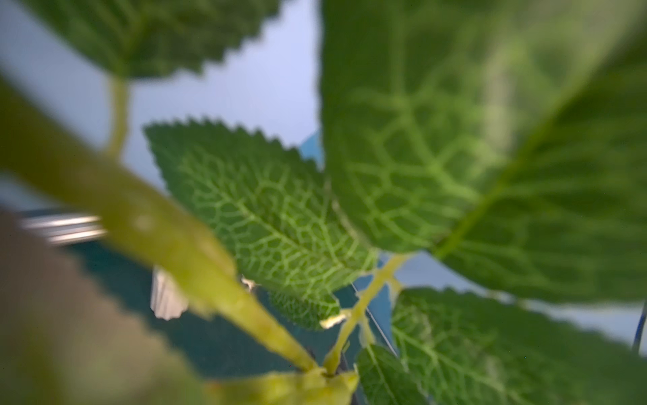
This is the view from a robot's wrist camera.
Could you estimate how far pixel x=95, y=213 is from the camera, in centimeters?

6.2 cm

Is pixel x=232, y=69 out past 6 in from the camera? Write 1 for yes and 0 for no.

1

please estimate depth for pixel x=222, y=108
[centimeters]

36.4 cm

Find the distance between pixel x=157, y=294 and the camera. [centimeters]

32.9 cm

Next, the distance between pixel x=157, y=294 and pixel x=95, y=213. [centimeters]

33.5 cm

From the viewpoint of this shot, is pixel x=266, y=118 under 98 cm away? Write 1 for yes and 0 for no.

1

